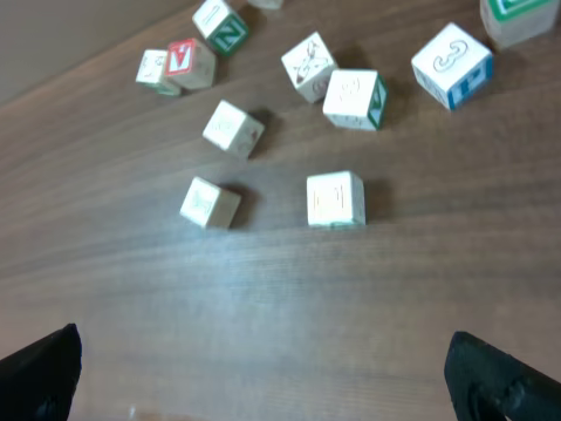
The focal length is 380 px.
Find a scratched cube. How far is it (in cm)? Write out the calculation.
Location: (452, 63)
Edge pixels: (430, 41), (475, 90)
Size in the image = sqrt((475 - 430)^2 + (90 - 41)^2) = 67 px
Actual size ≈ 4.0 cm
Distance = focal length * actual size / size in the image = 380 * 4.0 / 67 = 22.7 cm
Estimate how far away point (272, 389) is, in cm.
26.8
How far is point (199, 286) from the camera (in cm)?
31.3
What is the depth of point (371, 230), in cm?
25.0
